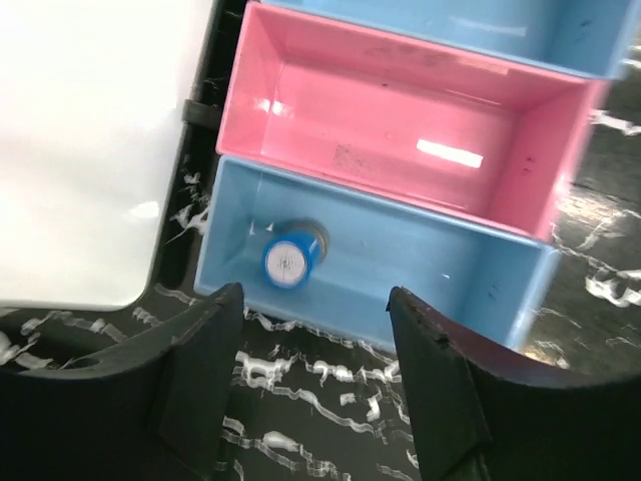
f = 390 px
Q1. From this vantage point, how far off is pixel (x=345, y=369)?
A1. Approximately 28.3cm.

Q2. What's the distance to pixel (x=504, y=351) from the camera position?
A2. Approximately 8.7cm.

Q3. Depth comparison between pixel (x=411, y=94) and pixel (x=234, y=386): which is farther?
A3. Pixel (x=234, y=386).

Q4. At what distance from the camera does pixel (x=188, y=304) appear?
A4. Approximately 29.1cm.

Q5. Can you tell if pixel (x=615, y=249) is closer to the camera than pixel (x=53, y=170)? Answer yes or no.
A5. No.

